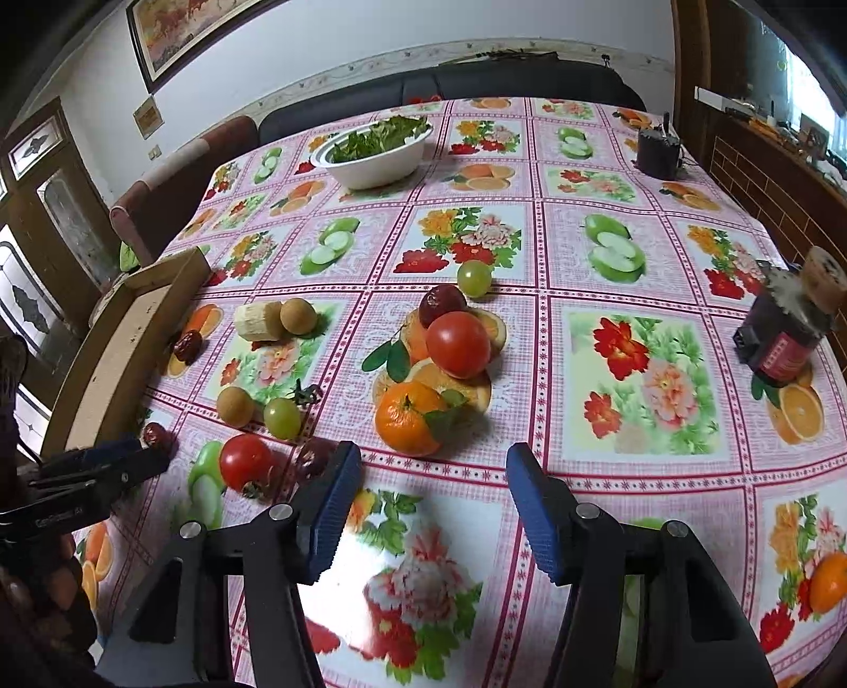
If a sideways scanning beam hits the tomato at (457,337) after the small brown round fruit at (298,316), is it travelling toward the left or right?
right

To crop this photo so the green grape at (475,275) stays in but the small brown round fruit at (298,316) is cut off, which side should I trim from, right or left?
left

